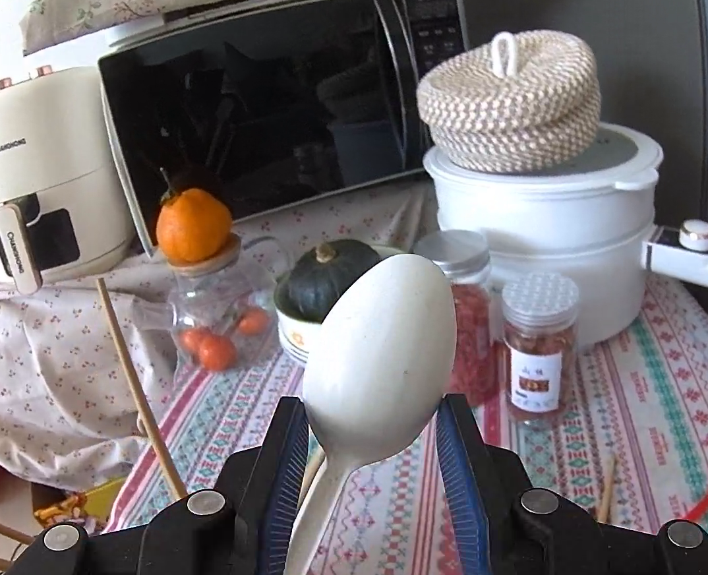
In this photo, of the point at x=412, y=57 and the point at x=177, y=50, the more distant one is the point at x=412, y=57.
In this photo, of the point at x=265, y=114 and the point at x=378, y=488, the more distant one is the point at x=265, y=114.
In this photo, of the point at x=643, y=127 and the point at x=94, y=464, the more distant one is the point at x=94, y=464.
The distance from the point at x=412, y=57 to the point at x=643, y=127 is 0.321m.
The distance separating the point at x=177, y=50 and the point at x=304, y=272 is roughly 0.296m.
